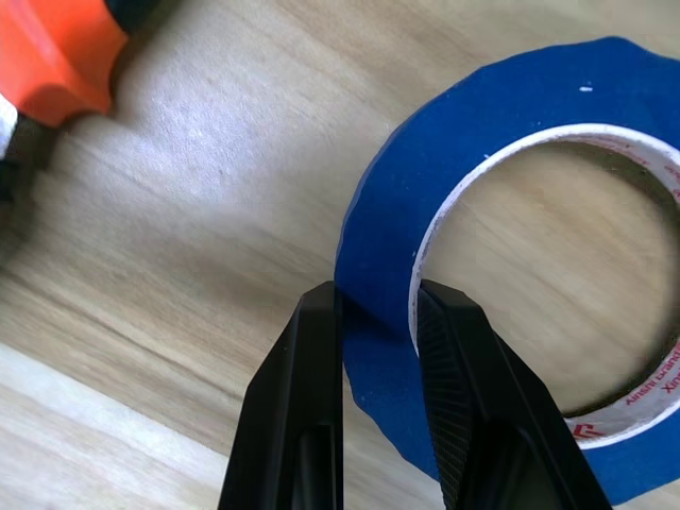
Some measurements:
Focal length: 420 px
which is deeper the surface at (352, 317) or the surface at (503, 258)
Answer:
the surface at (503, 258)
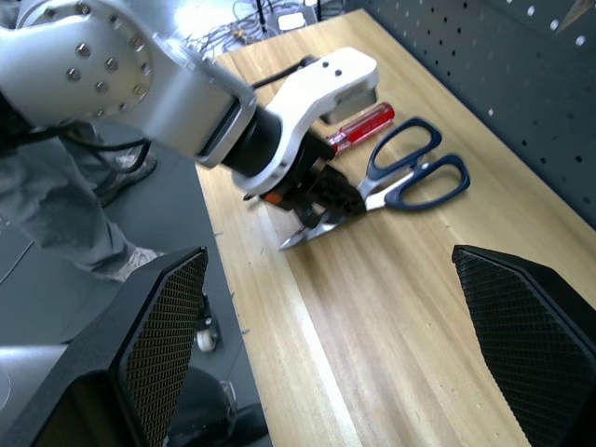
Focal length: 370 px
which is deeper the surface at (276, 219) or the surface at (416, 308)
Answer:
the surface at (276, 219)
